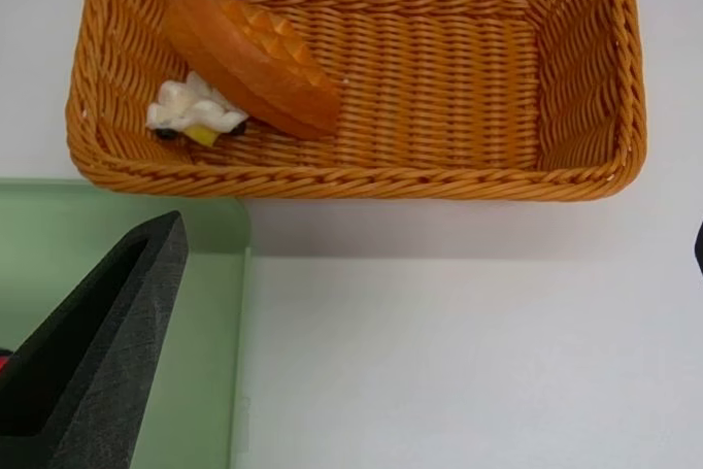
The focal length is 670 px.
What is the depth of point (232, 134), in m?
0.420
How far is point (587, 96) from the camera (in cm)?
38.0
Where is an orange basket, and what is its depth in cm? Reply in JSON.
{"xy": [357, 185], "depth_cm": 33.2}
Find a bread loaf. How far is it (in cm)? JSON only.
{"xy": [255, 60], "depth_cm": 36.5}
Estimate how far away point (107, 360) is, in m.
0.085
